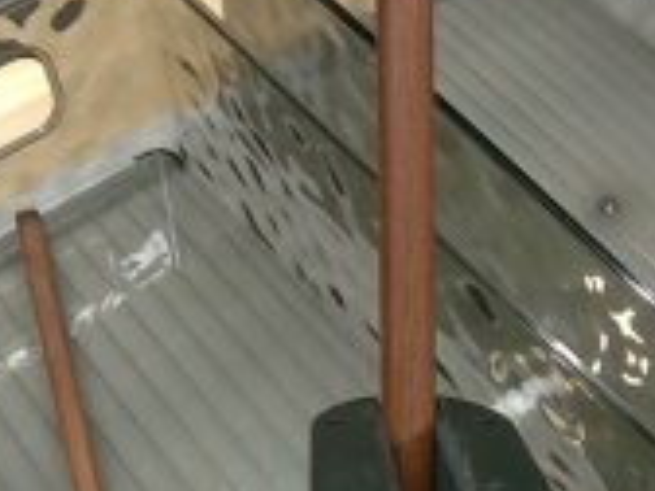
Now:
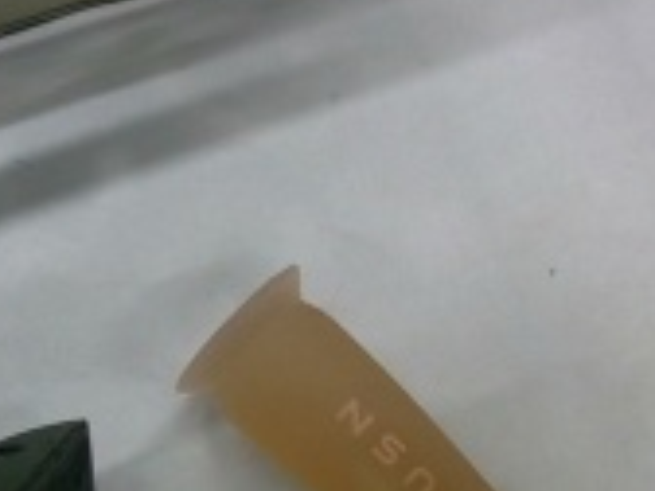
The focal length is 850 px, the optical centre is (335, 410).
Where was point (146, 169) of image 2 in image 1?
out of view
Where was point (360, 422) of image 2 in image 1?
out of view
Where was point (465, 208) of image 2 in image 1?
out of view
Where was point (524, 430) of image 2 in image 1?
out of view
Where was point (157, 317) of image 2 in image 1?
out of view
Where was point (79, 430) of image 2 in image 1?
on the gripper
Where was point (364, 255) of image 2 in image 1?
out of view
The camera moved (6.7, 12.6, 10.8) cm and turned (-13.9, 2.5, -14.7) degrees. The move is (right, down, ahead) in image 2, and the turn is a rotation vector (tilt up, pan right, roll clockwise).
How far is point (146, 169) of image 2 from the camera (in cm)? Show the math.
In image 1: out of view, so can't triangulate
Depth ≈ 11.7 cm
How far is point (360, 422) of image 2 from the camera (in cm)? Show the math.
In image 1: out of view, so can't triangulate
Depth ≈ 10.1 cm
